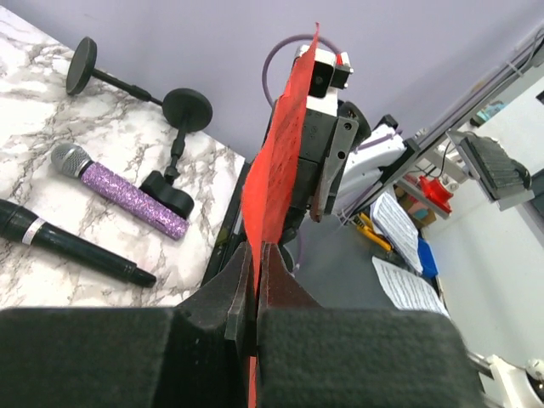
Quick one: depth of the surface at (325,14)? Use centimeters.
65.6 cm.
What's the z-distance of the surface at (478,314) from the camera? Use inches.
87.0 in.
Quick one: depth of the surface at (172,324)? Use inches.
1.4 in.
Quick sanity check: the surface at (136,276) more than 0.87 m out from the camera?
No.
